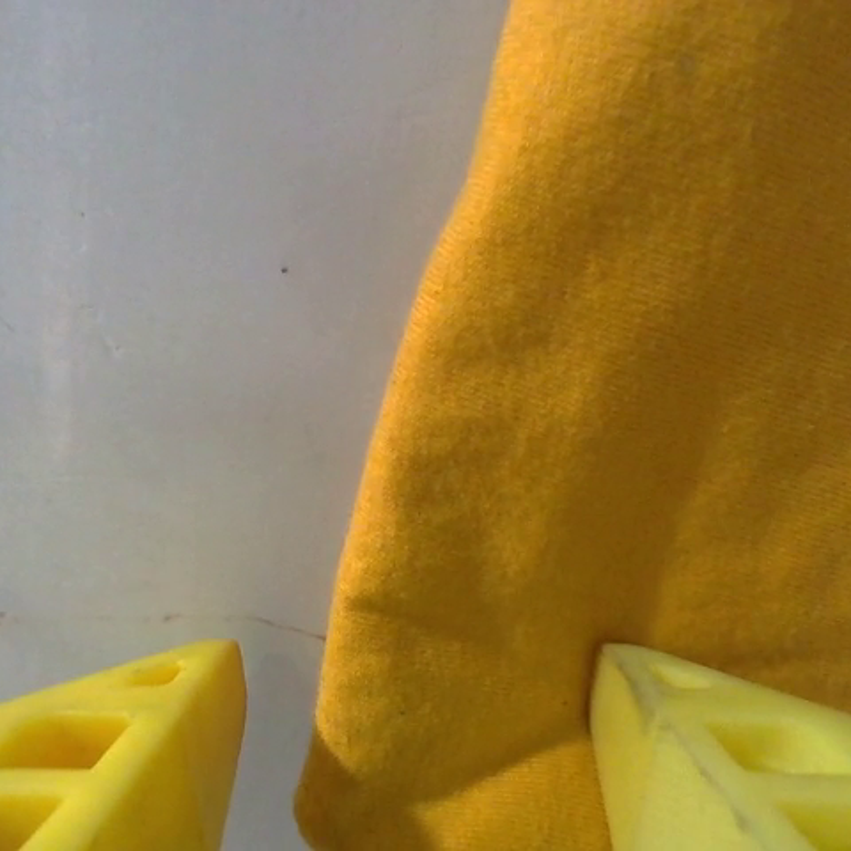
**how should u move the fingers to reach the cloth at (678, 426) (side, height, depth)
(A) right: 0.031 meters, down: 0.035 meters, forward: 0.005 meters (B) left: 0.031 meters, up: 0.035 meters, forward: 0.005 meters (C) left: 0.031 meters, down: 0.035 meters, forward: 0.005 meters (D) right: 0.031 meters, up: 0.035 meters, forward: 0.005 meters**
D

